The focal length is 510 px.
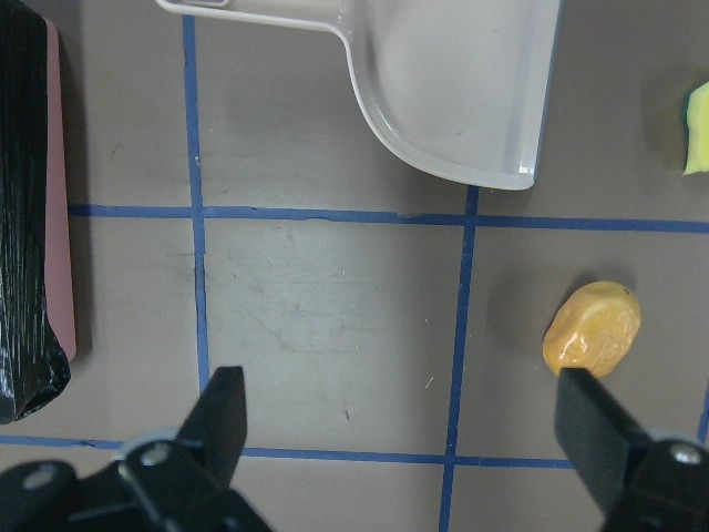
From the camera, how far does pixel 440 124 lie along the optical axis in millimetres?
415

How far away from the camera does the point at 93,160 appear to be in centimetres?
43.0

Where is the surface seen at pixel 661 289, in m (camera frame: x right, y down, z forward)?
(0.274, 0.023, 0.463)

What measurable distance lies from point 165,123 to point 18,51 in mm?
110

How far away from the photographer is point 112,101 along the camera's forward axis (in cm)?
42.3

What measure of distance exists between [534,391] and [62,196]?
45.1cm

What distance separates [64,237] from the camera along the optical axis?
0.438 meters

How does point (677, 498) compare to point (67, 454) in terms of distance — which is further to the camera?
point (67, 454)

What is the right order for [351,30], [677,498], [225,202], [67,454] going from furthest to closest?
[67,454] → [225,202] → [351,30] → [677,498]

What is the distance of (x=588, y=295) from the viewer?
42.9 centimetres

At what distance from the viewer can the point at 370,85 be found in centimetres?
41.0

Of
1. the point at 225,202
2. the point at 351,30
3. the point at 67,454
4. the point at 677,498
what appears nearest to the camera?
the point at 677,498

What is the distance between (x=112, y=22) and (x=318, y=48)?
16.8 centimetres

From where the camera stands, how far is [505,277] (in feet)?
1.496

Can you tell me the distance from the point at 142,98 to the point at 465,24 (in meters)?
0.269

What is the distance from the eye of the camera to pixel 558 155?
437 mm

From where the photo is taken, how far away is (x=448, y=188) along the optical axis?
44.1cm

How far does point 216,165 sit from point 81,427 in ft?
0.889

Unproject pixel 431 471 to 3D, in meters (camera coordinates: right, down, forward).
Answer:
(0.068, 0.195, 0.484)

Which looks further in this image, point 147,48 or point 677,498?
point 147,48

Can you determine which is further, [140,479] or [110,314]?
[110,314]

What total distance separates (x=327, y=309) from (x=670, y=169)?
1.064 ft

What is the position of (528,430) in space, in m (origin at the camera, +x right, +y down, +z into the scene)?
(0.159, 0.156, 0.481)
